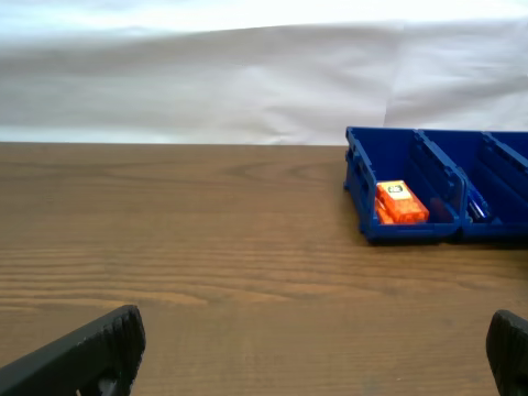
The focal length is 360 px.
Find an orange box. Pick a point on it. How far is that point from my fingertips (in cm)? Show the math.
Where the fingertips would meet: at (309, 331), depth: about 9.6 cm
Orange box: at (405, 208), depth: about 38.7 cm
Ahead = object depth - fingertip depth = 38.7 - 9.6 = 29.1 cm
Right of the fingertips: about 10.5 cm
Down from the fingertips: about -2.5 cm
Total distance = sqrt(ahead^2 + right^2 + down^2) = sqrt(29.1^2 + 10.5^2 + (-2.5)^2) = 31.0 cm
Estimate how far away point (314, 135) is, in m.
0.619
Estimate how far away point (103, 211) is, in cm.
42.8
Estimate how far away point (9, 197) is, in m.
0.442
